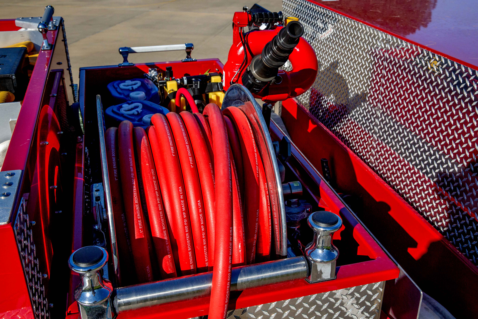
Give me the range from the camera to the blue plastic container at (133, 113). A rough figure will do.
2.1 m.
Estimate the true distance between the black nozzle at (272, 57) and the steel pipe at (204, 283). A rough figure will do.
0.7 m.
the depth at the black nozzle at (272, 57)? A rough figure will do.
1.5 m.
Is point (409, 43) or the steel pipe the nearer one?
The steel pipe.
